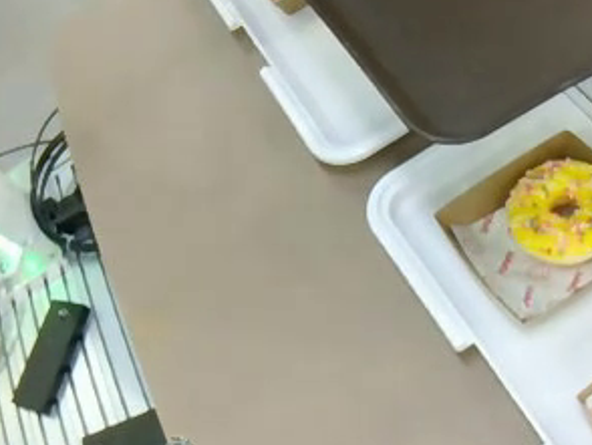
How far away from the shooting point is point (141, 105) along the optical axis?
2.857ft

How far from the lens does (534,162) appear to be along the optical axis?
23.46 inches

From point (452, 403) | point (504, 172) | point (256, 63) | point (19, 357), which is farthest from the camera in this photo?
point (19, 357)

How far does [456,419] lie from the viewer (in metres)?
0.54

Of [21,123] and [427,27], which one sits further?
[21,123]

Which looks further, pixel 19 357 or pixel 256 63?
pixel 19 357

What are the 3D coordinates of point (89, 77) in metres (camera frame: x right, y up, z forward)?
(-0.278, 0.195, 0.947)

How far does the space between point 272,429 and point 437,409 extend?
13.9cm

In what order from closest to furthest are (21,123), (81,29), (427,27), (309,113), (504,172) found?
1. (427,27)
2. (504,172)
3. (309,113)
4. (81,29)
5. (21,123)

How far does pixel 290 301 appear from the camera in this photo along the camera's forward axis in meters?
0.65

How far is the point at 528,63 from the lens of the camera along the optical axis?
1.393 ft

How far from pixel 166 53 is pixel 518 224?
529 millimetres

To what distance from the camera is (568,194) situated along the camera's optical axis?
1.853 ft

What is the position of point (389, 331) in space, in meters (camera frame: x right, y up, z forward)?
(0.077, -0.090, 0.597)

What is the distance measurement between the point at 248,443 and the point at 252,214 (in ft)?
0.75

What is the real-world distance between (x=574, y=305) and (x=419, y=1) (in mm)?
256

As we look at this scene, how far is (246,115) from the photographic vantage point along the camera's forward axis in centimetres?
79.2

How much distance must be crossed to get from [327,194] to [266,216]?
0.06 meters

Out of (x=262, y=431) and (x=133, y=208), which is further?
(x=133, y=208)

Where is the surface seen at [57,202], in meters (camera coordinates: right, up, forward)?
(-0.344, 0.031, 1.018)

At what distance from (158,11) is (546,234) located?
0.64 m

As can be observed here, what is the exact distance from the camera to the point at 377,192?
641 mm

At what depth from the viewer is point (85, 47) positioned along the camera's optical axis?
99.1 centimetres
